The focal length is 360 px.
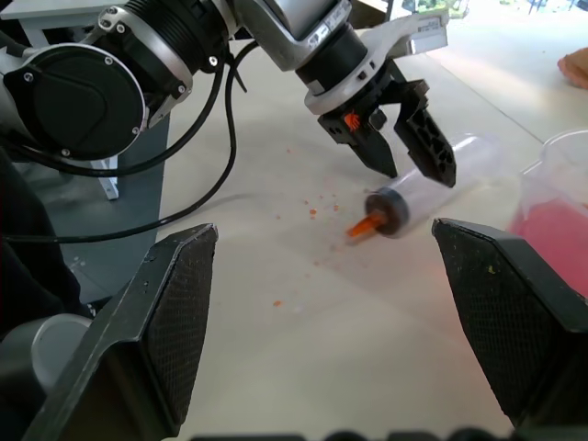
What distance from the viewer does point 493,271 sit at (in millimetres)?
74

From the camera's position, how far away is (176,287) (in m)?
0.071

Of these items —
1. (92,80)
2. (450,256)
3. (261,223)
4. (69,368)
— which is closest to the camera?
(69,368)

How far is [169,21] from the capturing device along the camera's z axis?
0.704 feet

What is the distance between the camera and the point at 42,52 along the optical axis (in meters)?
0.190

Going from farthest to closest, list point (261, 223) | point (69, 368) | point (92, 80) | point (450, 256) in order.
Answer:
point (261, 223) > point (92, 80) > point (450, 256) > point (69, 368)

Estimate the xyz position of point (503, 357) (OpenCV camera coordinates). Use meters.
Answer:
(0.042, 0.027, 0.072)

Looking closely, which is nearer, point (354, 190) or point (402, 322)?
point (402, 322)

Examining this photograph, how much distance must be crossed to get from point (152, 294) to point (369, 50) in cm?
21.7

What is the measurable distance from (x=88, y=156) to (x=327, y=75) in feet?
0.508

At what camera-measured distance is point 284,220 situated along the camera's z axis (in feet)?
0.955

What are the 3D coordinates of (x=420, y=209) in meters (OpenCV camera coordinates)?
(0.098, -0.007, 0.275)

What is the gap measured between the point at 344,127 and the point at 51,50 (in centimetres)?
17.6

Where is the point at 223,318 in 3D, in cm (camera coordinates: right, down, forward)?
(-4.1, 6.1, 22.5)

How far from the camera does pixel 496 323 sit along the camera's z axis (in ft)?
0.240

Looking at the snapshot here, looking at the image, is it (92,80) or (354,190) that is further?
(354,190)

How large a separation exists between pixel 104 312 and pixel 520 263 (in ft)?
0.253

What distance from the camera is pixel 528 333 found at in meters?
0.064

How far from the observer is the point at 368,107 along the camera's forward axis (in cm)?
24.3

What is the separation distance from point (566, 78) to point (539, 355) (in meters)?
0.571

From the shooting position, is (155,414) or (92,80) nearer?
(155,414)

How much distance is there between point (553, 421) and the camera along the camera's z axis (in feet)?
0.204

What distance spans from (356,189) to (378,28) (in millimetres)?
126
